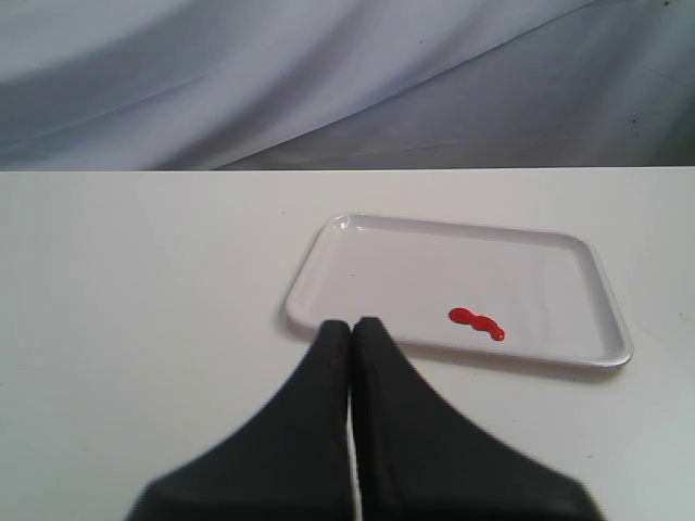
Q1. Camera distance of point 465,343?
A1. About 399 mm

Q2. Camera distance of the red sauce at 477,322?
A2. About 430 mm

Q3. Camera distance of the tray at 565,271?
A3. About 491 mm

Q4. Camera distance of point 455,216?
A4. About 592 mm

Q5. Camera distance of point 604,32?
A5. About 1110 mm

